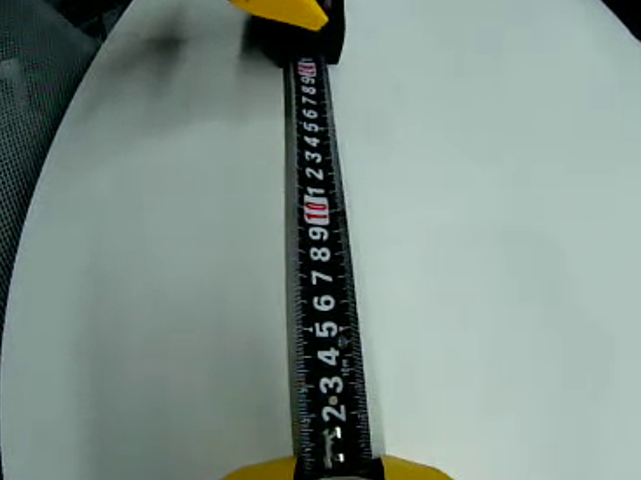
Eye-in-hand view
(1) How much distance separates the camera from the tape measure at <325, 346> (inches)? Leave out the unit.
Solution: 4.9
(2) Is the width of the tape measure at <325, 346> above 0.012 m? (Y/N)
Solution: Y.
